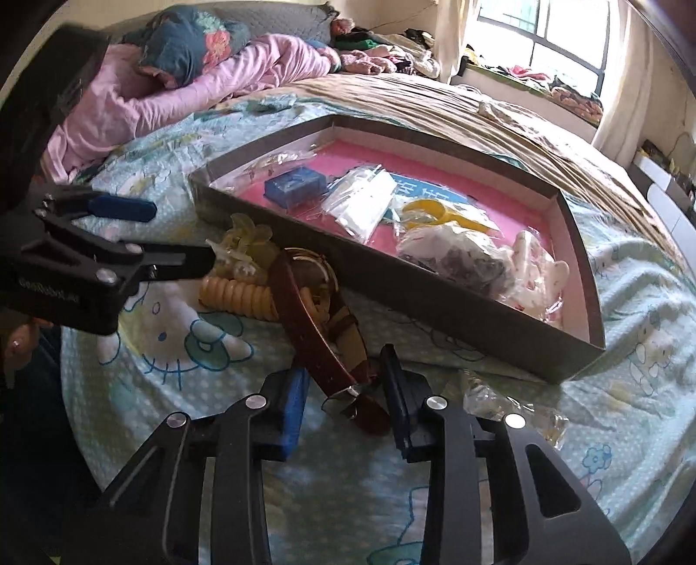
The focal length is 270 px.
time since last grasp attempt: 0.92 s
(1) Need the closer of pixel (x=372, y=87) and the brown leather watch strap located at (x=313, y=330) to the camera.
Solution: the brown leather watch strap located at (x=313, y=330)
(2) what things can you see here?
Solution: a brown strap, a tan coiled item, an open box of small packaged items, black grippers, a pink blanket, a pillow, piles of clothes and a window with curtains.
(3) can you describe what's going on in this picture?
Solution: black gripper jaws are around a brown leather-looking strap on a bed, next to an open box holding small items, many of them in clear plastic.
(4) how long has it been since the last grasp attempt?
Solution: it's been 0.92 s since the last grasp attempt.
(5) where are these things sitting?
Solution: on a bed with patterned bedding
